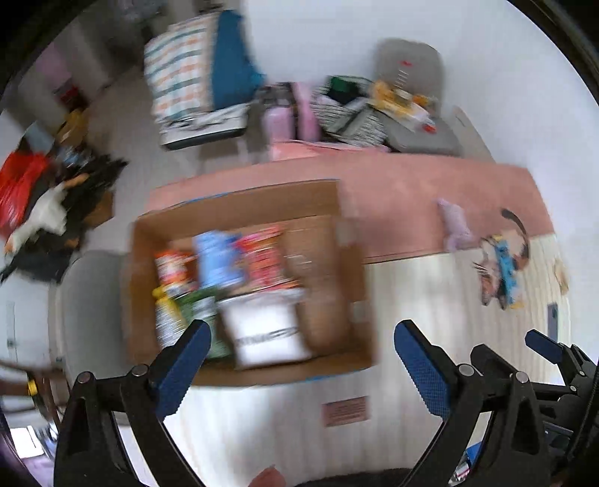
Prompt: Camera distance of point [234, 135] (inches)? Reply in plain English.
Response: In this image, the depth of point [234, 135] is roughly 35.8 inches.

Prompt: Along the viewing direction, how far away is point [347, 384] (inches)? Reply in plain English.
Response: From the lens, point [347, 384] is about 13.0 inches away.

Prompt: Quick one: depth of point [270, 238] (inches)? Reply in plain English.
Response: The z-distance from the camera to point [270, 238] is 14.2 inches.

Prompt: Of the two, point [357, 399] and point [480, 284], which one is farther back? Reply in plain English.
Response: In terms of distance to the camera, between point [357, 399] and point [480, 284] the larger belongs to point [480, 284].

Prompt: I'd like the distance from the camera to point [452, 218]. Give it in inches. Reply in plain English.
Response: From where the picture was taken, point [452, 218] is about 14.8 inches away.

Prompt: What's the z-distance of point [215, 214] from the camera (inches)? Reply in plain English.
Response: Relative to the camera, point [215, 214] sits at a depth of 13.7 inches.

